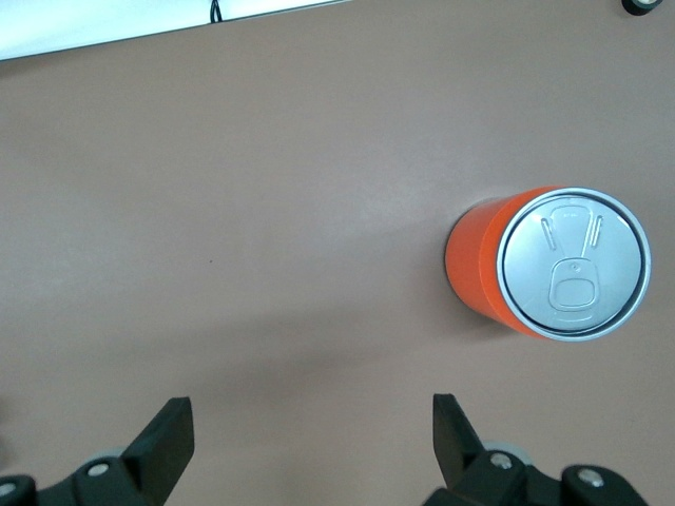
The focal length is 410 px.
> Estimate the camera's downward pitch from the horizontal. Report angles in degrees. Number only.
87
